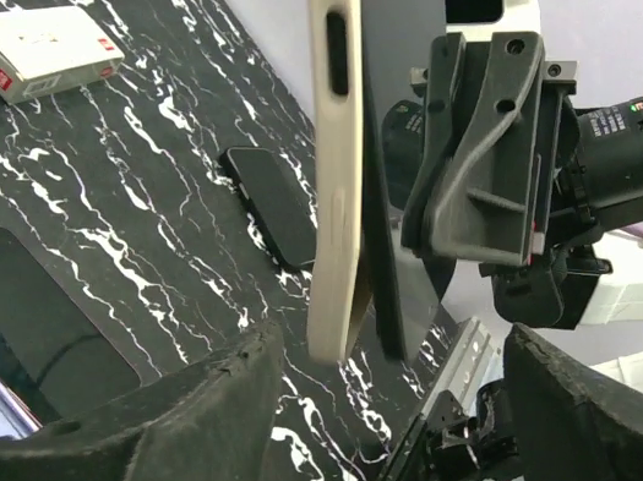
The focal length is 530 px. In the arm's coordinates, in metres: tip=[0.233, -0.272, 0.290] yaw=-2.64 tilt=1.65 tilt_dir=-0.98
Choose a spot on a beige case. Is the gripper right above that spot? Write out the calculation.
Beige case: pixel (342, 295)
Spot straight below the gripper: (340, 361)
Error right in the image: about -0.014 m
Error up in the image: about 0.009 m
Image right, in the arm's axes = (cos(yaw), sin(yaw)) = (cos(-2.64), sin(-2.64)) = (-0.877, -0.481)
Image up, in the arm's axes = (-sin(yaw), cos(yaw)) = (0.481, -0.877)
Move = error right * image right + error up * image up = -0.014 * (-0.877, -0.481) + 0.009 * (0.481, -0.877) = (0.017, -0.001) m
Goal = tip + move = (0.233, -0.272) + (0.017, -0.001) = (0.250, -0.273) m
Distance to move = sqrt(0.017^2 + (-0.001)^2) = 0.017 m
Lined up (within 0.02 m)? 0.017 < 0.02, so yes
